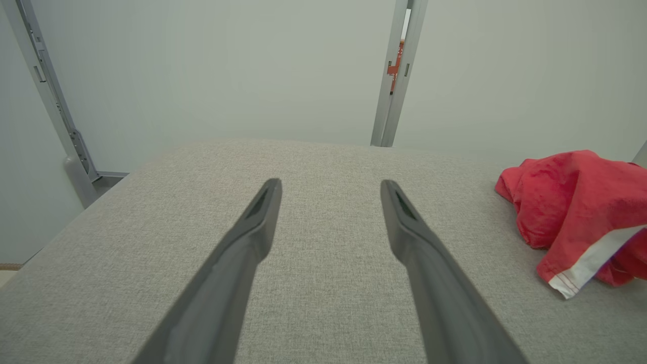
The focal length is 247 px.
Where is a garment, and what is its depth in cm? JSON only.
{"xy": [576, 212], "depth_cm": 21.6}
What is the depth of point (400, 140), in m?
0.817
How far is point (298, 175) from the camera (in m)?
0.368
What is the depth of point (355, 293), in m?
0.217
